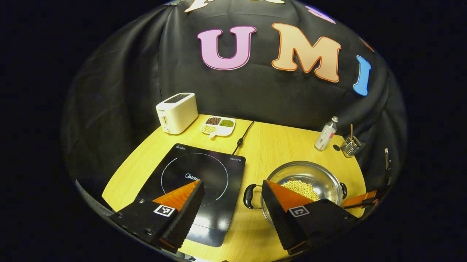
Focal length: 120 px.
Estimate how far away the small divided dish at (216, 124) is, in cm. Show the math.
Physical size ≈ 15.9 cm
Opposite edges: (202, 123), (233, 128)
Apparent size = √((233 − 202)² + (128 − 123)²) = 31 px
Distance = focal length × physical size ÷ apparent size = 120 × 15.9 ÷ 31 = 61.5 cm
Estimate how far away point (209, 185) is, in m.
0.273
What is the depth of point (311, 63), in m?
0.341
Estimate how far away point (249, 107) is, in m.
0.582
